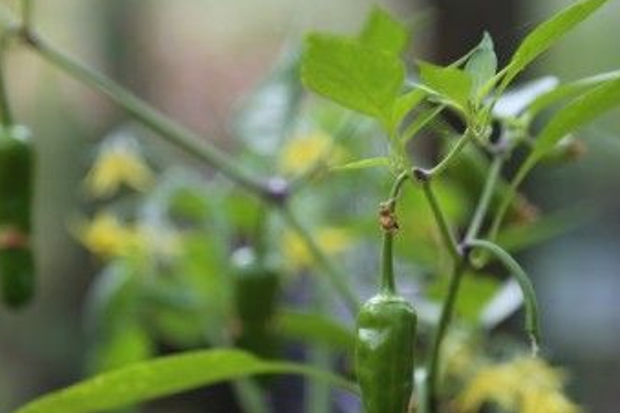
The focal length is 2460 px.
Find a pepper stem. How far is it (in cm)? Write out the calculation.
Location: (0, 81)
Endpoints: (0, 33), (4, 125)
Size in pixels = sqrt((4 - 0)^2 + (125 - 33)^2) = 92 px
True size ≈ 2.0 cm
Depth = focal length * true size / size in pixels = 2460 * 2.0 / 92 = 53.5 cm
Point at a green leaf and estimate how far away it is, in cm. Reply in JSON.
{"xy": [139, 390], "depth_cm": 48.0}
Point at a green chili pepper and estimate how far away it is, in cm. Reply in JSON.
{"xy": [386, 373], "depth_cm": 43.8}
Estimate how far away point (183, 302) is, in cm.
63.4
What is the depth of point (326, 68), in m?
0.435
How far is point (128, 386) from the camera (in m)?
0.479
